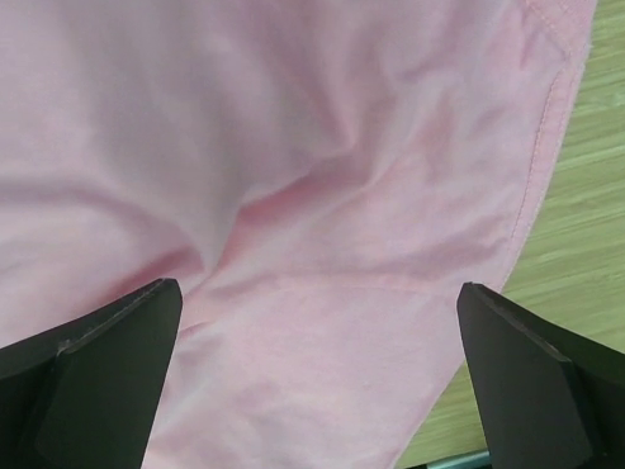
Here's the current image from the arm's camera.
How far from the spot at (x=506, y=3) is the spot at (x=486, y=339)? Measure in centimeters. Roughly is fine.
Answer: 13cm
closer to camera: the spot at (x=55, y=441) or the spot at (x=621, y=146)?
Answer: the spot at (x=55, y=441)
I'm checking: the spot at (x=412, y=427) further than 10cm from the camera? True or false?
Answer: true
Say the depth of the spot at (x=506, y=3). Measure in centimeters. Roughly is fine.
Answer: 18cm
Range to the spot at (x=84, y=124)? Measure in centimeters. Roughly is fine.
Answer: 19cm
Could you estimate how far the spot at (x=486, y=339) is from the camera? Measure in centimeters. Roughly is fine.
Answer: 12cm
What's the as-the-crow-flies distance from the spot at (x=412, y=427) to the spot at (x=481, y=50)? Measure in centimeters. Roughly is fine.
Answer: 20cm
i need the depth for the spot at (x=481, y=50)
Measure in centimeters. Roughly is fine.
Answer: 19cm
